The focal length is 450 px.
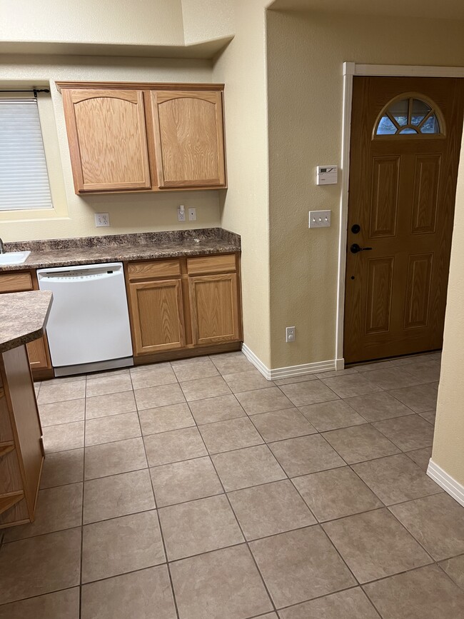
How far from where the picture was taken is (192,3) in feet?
10.6

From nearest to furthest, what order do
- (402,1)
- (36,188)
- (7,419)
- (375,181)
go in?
(7,419) < (402,1) < (375,181) < (36,188)

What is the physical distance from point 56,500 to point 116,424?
27.4 inches

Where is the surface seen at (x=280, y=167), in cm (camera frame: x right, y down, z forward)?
(32, -92, 289)

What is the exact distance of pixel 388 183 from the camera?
3.18 metres

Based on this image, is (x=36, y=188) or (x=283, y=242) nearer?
(x=283, y=242)

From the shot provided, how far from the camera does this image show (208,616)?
5.00 ft

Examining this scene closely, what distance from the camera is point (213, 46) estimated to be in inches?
133

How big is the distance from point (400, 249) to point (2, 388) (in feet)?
9.14

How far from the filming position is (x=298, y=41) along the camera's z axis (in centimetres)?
274

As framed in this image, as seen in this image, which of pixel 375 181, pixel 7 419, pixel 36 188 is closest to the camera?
pixel 7 419

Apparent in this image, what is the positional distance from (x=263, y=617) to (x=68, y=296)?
8.12ft

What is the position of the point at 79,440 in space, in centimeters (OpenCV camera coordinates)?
(-89, 77, 262)

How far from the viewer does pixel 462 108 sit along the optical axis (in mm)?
3148

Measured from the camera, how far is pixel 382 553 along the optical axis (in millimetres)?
1747

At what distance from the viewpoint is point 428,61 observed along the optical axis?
2.98 meters

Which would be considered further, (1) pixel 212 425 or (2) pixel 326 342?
(2) pixel 326 342

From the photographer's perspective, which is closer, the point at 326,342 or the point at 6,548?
the point at 6,548

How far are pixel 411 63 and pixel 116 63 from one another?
2205mm

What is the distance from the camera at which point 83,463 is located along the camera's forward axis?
2406 mm

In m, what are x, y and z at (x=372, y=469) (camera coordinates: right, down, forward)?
(0.71, 0.81, 2.26)

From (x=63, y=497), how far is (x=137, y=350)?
5.09ft

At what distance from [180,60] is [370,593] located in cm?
380
